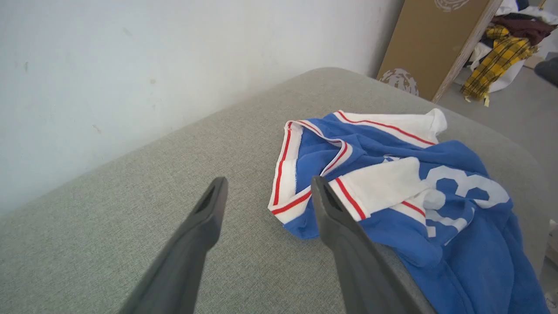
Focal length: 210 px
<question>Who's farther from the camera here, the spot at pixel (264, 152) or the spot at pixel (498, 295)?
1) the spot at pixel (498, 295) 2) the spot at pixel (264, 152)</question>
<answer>2</answer>
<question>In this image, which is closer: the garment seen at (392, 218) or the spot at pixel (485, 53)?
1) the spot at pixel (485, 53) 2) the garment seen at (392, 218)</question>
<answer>2</answer>
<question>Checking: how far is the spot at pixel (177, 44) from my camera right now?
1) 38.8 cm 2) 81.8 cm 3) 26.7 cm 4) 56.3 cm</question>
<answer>1</answer>
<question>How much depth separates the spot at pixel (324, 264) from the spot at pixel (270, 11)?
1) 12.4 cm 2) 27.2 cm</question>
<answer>2</answer>
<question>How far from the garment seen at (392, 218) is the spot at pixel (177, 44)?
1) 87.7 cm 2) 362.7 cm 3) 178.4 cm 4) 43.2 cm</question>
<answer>4</answer>
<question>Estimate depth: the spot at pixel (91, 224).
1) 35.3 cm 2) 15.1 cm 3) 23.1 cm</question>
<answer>3</answer>
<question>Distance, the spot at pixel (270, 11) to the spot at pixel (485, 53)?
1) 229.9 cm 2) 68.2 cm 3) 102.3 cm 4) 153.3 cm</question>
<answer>3</answer>
